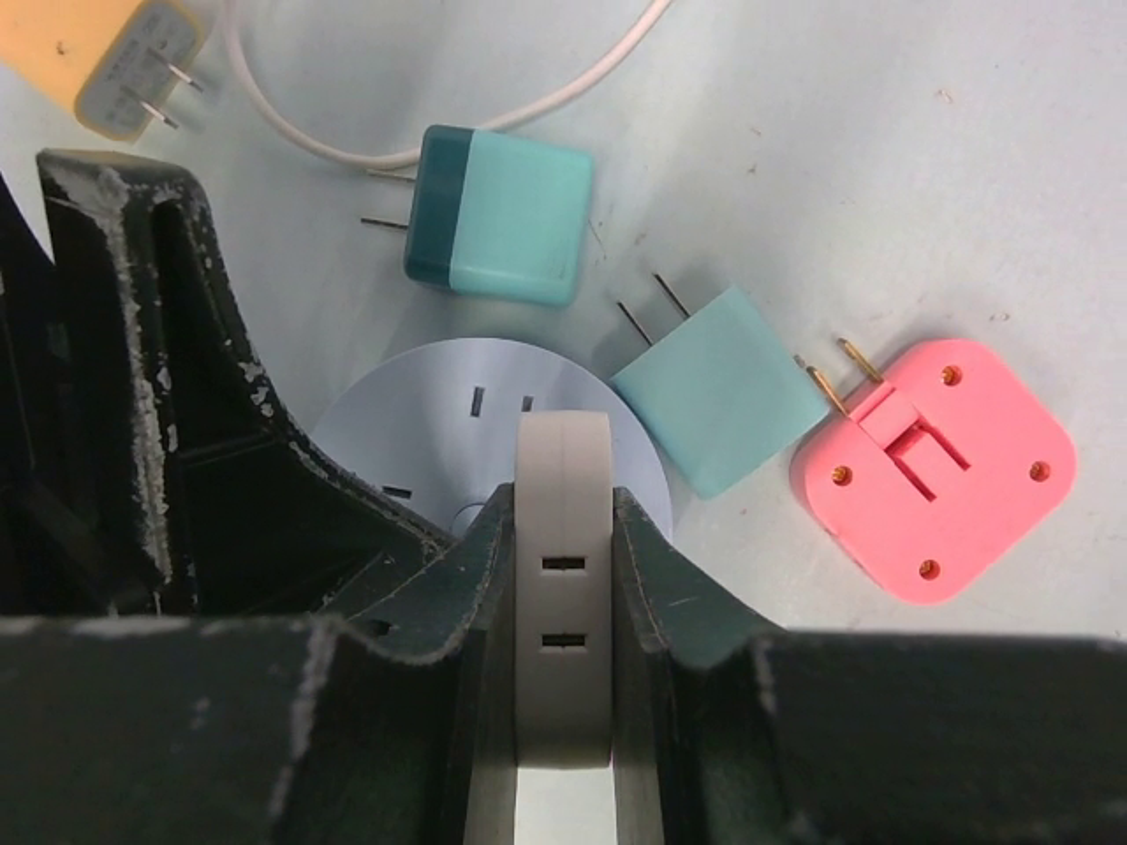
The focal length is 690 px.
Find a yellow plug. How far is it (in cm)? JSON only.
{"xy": [108, 60], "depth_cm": 17.6}
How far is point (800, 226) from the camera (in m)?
0.20
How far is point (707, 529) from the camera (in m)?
0.21
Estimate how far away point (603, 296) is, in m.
0.20
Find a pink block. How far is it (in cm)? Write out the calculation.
Pixel: (925, 502)
Edges: (846, 548), (1026, 387)
Apparent size = √((1026 − 846)² + (548 − 387)²) = 241 px
Real size ≈ 6.5 cm
Distance = focal length × real size / apparent size = 690 × 6.5 / 241 = 18.6 cm
